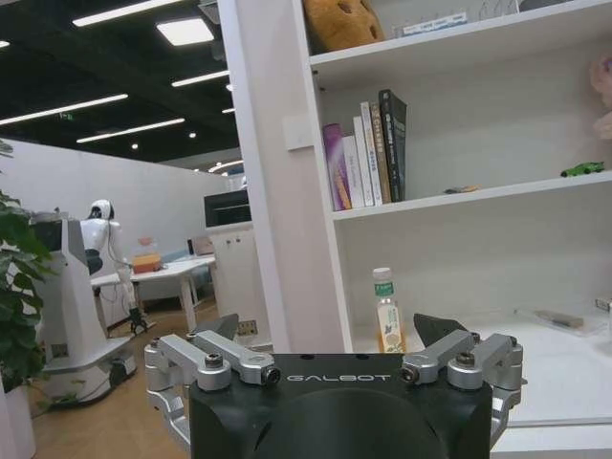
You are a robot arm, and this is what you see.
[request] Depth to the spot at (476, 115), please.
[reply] 996 mm
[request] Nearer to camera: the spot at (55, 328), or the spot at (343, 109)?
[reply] the spot at (343, 109)
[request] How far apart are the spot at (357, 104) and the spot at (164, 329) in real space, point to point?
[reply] 3668 mm
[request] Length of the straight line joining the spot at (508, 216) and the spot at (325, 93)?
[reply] 596 mm
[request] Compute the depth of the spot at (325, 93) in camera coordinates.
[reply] 1024 mm
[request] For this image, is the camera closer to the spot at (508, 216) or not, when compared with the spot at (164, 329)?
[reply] yep
